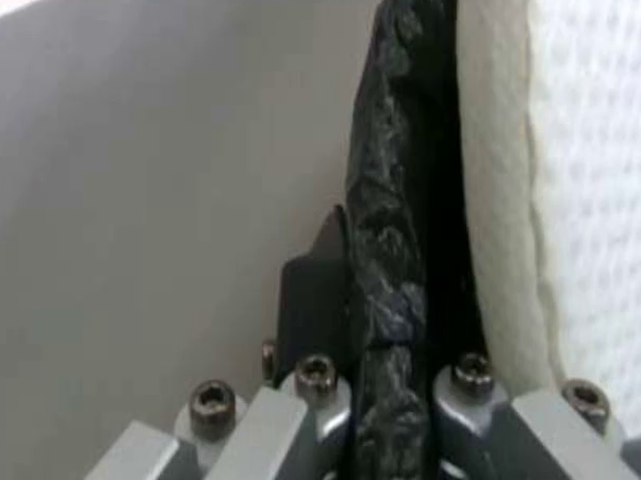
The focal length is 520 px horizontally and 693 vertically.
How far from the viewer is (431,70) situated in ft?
0.403

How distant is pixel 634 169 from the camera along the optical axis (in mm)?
127

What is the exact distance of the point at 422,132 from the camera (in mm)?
121

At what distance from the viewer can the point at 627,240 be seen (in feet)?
0.411

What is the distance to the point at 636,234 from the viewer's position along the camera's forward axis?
0.128 metres

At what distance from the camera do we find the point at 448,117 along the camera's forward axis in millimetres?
124

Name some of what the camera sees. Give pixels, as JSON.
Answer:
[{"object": "black liner", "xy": [397, 217]}, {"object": "white partition board", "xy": [69, 185]}]
